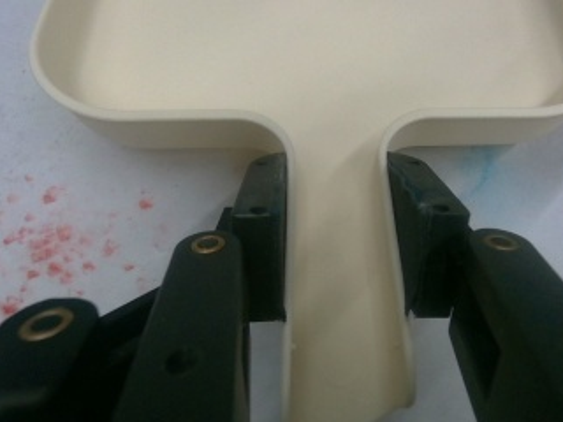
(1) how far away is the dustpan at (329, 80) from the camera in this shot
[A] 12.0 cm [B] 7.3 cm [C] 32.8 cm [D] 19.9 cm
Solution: [A]
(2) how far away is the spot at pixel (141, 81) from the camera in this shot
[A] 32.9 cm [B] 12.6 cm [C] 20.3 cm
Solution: [B]
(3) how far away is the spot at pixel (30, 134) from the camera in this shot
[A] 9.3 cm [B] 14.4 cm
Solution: [B]
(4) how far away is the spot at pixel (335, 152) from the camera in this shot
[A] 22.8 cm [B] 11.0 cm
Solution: [B]
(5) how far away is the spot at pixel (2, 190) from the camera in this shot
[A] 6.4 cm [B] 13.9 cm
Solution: [B]
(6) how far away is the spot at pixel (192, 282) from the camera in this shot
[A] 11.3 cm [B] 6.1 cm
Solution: [B]
